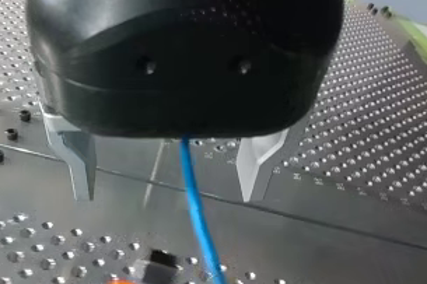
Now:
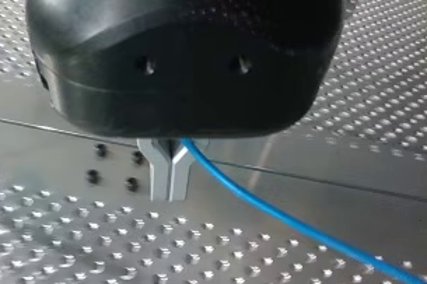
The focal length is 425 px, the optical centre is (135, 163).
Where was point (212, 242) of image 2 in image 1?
[48, 243]
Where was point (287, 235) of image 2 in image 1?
[133, 241]
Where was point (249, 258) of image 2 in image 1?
[84, 260]
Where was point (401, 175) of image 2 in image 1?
[271, 193]
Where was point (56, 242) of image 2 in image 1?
out of view
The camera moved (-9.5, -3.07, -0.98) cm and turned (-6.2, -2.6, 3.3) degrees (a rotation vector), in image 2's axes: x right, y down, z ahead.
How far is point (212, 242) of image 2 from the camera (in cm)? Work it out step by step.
In image 1: (48, 243)
Lens distortion: small
With the camera's turn undone = (48, 243) rotated by (6.2, 2.6, -3.3) degrees = (72, 200)
Shift in x = 72 - 212 = -140 px
Pixels from centre = 72 - 135 = -63 px
Depth = (focal length * move right - pixels from centre * move ahead) / shift = (425 * (-9.5) - (-63) * (-0.98)) / (-140) = (-4037.5 - 61.74) / (-140) = -4099.24 / (-140) = 29.3 cm
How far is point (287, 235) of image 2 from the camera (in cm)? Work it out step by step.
In image 1: (133, 241)
Lens distortion: small
With the camera's turn undone = (133, 241) rotated by (6.2, 2.6, -3.3) degrees = (155, 194)
Shift in x = 155 - 287 = -132 px
Pixels from centre = 155 - 135 = 20 px
Depth = (focal length * move right - pixels from centre * move ahead) / shift = (425 * (-9.5) - 20 * (-0.98)) / (-132) = (-4037.5 - (-19.6)) / (-132) = -4017.9 / (-132) = 30.4 cm
